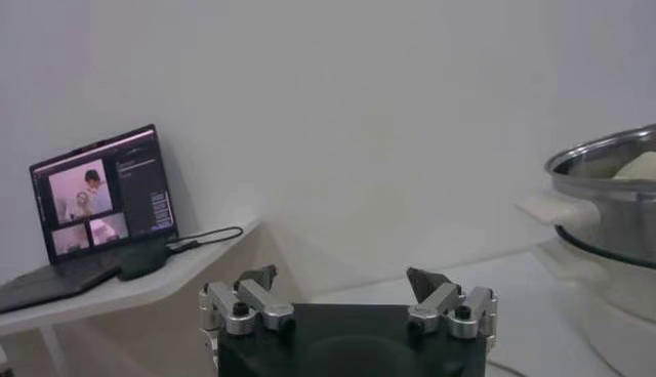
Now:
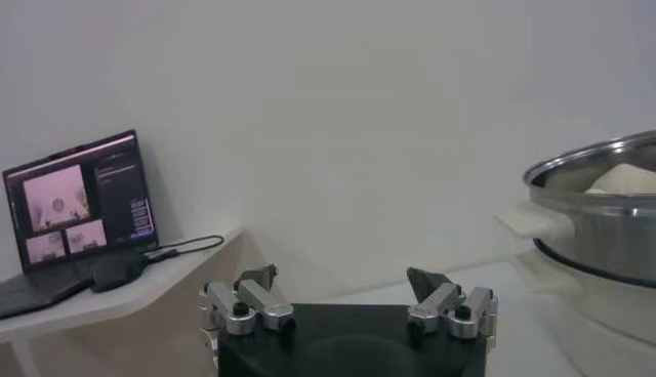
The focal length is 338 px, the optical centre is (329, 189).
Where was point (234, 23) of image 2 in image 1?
[250, 16]
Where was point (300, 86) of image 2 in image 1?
[316, 79]
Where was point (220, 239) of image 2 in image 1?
[240, 230]
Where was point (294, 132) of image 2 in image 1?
[310, 125]
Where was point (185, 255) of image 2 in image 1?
[205, 246]
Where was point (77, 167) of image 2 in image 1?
[99, 161]
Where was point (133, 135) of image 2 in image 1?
[153, 130]
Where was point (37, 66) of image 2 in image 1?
[60, 63]
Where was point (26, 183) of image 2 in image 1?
[51, 178]
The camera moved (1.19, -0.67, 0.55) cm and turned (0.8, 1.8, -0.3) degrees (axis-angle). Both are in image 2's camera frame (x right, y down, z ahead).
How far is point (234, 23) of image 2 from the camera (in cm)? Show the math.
Same point in image 1: (250, 16)
Lens distortion: small
Without the rotation = (250, 16) rotated by (-0.8, -1.8, 0.3) degrees = (240, 20)
Parallax in x = 240 - 234 = 6 px, too small to triangulate
Depth ≈ 66.7 cm
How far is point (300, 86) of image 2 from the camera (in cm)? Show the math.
Same point in image 1: (316, 79)
Lens distortion: small
Without the rotation = (316, 79) rotated by (-0.8, -1.8, 0.3) degrees = (306, 84)
Parallax in x = 306 - 300 = 6 px, too small to triangulate
Depth ≈ 66.7 cm
